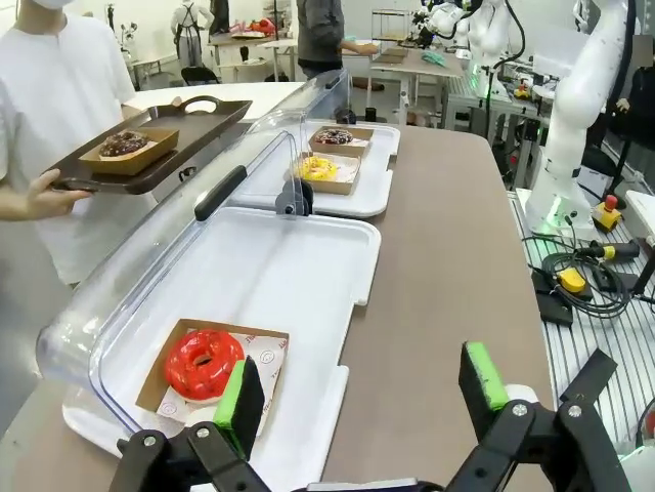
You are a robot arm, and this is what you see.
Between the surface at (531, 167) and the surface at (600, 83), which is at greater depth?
The surface at (531, 167).
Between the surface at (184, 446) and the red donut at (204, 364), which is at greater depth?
The red donut at (204, 364).
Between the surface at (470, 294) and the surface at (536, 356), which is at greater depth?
The surface at (470, 294).
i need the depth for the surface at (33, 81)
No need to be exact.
48 cm.
